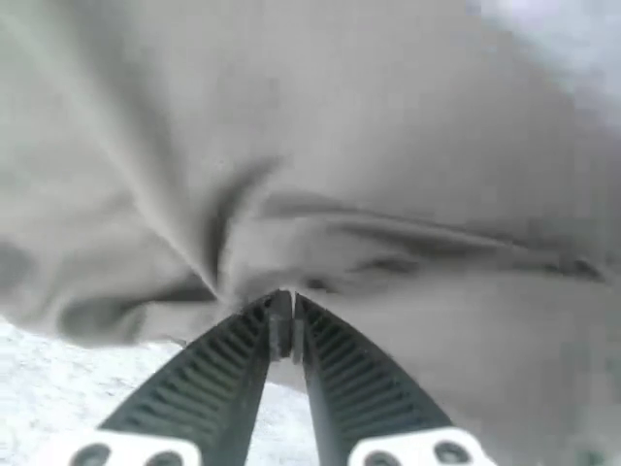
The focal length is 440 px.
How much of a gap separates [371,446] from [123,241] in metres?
0.104

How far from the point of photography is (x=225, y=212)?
0.446 feet

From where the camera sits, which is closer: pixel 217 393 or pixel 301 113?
pixel 217 393

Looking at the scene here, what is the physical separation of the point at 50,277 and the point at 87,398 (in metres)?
0.078

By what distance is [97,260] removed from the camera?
0.473 ft

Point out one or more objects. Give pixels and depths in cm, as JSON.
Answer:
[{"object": "olive shirt", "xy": [388, 146], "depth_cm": 12.2}]

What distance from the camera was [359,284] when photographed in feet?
0.471

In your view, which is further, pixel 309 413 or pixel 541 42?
pixel 309 413

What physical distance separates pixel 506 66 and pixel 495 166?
27 mm

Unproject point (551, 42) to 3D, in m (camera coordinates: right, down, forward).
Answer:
(0.057, -0.047, 0.107)

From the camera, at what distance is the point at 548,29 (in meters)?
0.106

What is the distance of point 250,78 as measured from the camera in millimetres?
116

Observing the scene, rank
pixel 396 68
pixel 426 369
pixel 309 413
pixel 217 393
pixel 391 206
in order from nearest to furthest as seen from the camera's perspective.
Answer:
pixel 217 393 → pixel 396 68 → pixel 391 206 → pixel 426 369 → pixel 309 413

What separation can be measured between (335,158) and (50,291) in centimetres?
10.5

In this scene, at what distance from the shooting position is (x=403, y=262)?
14.1cm

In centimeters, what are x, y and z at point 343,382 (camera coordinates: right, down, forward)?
(0.5, 3.2, 9.5)

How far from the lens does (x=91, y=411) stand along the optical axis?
0.199 m

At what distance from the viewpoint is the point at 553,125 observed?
4.48 inches
